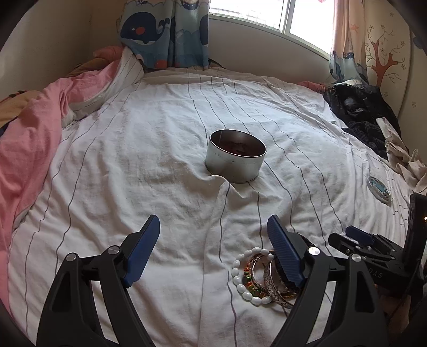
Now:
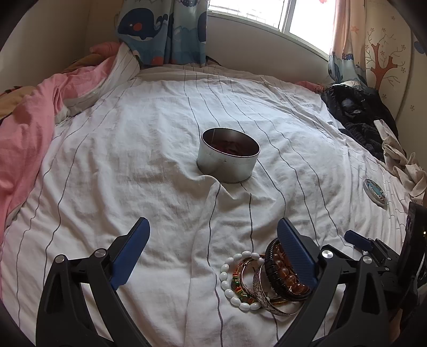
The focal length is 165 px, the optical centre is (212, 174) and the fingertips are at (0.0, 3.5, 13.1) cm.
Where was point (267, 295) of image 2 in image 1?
[277, 289]
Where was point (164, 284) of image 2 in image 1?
[178, 281]
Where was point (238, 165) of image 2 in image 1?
[245, 165]
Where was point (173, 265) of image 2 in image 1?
[186, 262]
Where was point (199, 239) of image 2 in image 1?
[211, 236]
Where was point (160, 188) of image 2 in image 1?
[171, 189]
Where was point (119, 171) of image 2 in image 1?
[130, 172]
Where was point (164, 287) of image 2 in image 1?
[178, 283]
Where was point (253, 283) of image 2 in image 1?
[264, 277]
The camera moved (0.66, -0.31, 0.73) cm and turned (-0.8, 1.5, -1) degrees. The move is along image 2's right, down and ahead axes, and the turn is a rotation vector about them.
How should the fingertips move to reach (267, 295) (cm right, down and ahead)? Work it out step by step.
Same point in image 1: (277, 289)
Lens distortion: too large to triangulate
Depth by eye ≈ 11.9 cm
Right of the camera ≈ 5.2 cm
Down from the camera ≈ 11.5 cm
Offset = (right, down, depth) − fingertips = (5.2, 11.5, 11.9) − (0.0, 3.5, 13.1) = (5.2, 8.0, -1.2) cm
Is that point where the fingertips would close? no
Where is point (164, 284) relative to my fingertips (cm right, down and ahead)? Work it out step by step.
Same point in image 1: (178, 281)
Lens distortion: too large to triangulate
Depth by eye ≈ 11.8 cm
Right of the camera ≈ -4.2 cm
Down from the camera ≈ 9.8 cm
Offset = (right, down, depth) − fingertips = (-4.2, 9.8, 11.8) − (0.0, 3.5, 13.1) = (-4.2, 6.3, -1.3) cm
Is that point where the fingertips would close? no
